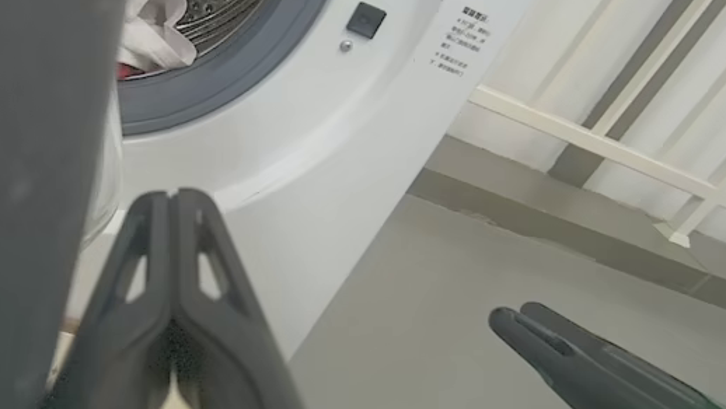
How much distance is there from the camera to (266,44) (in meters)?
0.49

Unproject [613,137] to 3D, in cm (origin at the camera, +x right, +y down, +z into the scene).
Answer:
(55.9, -15.6, 177.2)

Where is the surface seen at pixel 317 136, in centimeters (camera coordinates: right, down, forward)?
(-3.5, -5.1, 53.6)

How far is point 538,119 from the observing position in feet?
5.61

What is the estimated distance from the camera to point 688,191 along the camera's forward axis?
6.188ft

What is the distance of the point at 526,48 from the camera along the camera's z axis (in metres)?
1.59

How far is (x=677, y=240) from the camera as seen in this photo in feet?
6.31

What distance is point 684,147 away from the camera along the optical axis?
181.8 cm

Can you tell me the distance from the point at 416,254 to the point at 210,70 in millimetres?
915

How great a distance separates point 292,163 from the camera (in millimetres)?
544

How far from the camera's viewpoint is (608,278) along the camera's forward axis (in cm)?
177.3

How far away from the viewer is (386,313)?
1.16 metres

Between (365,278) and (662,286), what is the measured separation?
95.6 cm

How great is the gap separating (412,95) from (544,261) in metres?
1.22

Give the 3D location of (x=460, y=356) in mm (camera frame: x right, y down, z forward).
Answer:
(142, 240, 1170)
